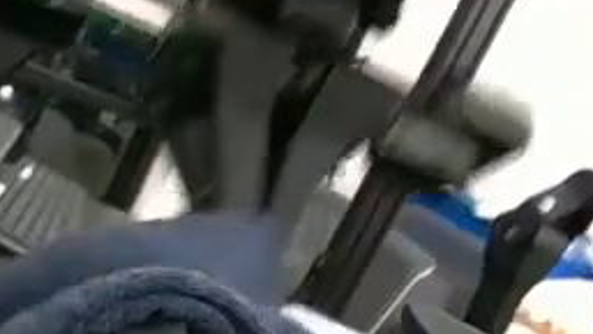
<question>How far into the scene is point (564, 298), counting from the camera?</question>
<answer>231.3 cm</answer>
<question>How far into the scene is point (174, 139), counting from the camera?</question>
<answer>23.9 cm</answer>
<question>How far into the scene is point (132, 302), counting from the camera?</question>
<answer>9.4 cm</answer>
